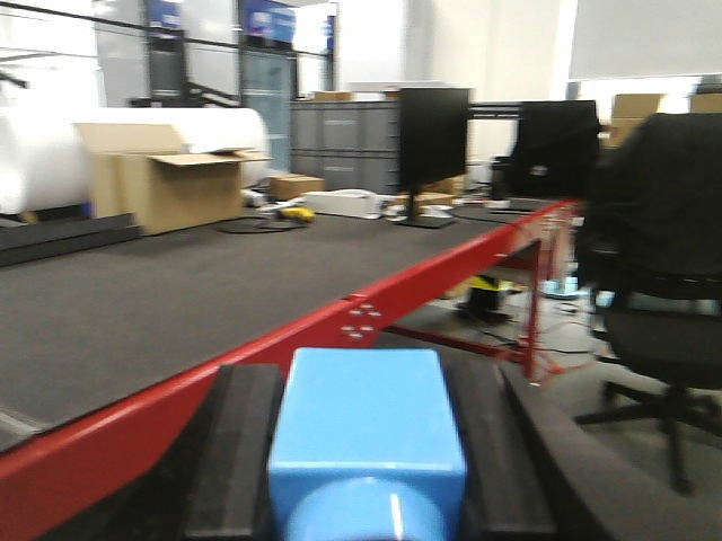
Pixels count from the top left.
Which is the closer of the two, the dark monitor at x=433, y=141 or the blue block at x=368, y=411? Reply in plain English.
The blue block is closer to the camera.
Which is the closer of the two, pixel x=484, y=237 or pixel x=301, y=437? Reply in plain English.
Pixel x=301, y=437 is closer to the camera.
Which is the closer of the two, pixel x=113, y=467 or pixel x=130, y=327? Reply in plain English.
Pixel x=113, y=467 is closer to the camera.
